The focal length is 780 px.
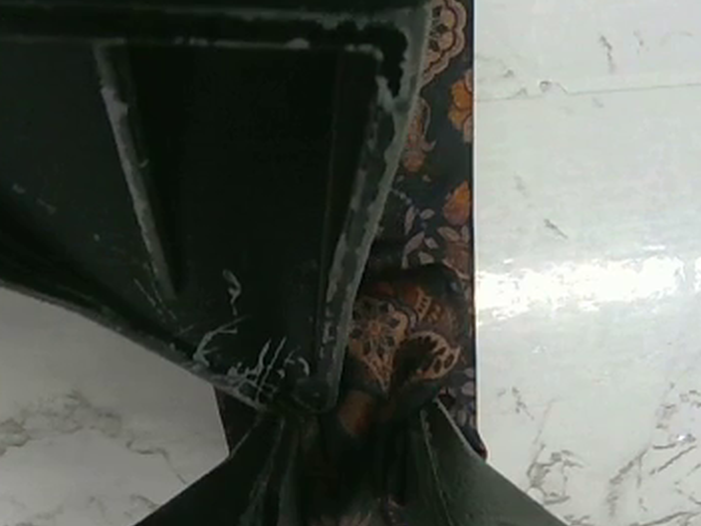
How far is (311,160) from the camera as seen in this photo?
85 mm

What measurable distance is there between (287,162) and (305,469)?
0.218ft

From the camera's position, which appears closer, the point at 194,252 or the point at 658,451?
the point at 194,252

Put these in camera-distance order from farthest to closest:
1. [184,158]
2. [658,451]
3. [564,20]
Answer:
[658,451], [564,20], [184,158]

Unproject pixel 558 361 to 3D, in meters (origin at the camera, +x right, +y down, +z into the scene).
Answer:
(0.044, 0.021, 0.165)

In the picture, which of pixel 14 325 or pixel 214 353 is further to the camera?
pixel 14 325

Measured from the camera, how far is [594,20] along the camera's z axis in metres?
0.151

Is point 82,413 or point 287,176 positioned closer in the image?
point 287,176

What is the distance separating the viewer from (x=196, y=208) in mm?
90

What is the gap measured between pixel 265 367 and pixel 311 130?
0.145 feet

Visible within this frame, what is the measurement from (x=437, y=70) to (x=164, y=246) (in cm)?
7.6

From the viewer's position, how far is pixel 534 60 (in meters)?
0.152

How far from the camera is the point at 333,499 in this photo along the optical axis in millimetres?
133

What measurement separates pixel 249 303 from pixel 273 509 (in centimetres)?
2.9

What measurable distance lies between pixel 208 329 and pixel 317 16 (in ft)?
0.208

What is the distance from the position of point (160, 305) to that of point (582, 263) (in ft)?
0.306

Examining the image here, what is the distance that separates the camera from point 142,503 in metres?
0.169

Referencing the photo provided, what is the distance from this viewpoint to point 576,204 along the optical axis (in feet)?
0.519

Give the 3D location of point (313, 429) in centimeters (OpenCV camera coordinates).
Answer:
(-0.6, 2.8, 13.1)

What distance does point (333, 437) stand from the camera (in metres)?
0.131

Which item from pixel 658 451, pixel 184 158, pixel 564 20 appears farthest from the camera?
pixel 658 451

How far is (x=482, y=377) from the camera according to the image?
16.6 centimetres

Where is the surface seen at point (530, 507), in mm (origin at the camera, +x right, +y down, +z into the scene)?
(21, 28, 89)
